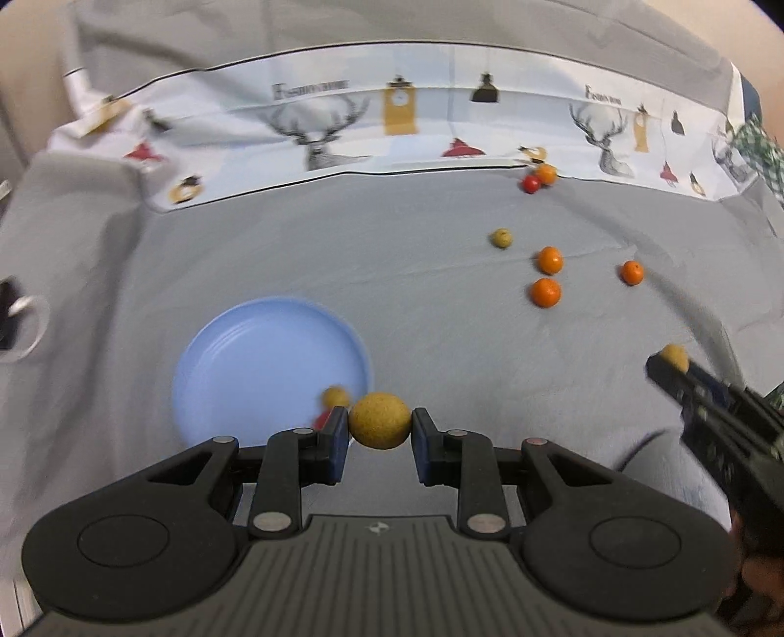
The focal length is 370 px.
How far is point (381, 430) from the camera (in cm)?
13.2
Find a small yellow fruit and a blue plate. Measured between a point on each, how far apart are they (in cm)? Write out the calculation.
Small yellow fruit: at (379, 419), depth ≈ 13.3 cm
Blue plate: at (251, 377), depth ≈ 34.6 cm
Difference in the image plane ≈ 13.0 cm
Depth difference = 34.6 - 13.3 = 21.3 cm
Distance = √(difference in the image plane² + depth difference²) = √(13.0² + 21.3²) = 25.0 cm
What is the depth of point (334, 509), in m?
0.290
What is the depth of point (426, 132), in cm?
59.6
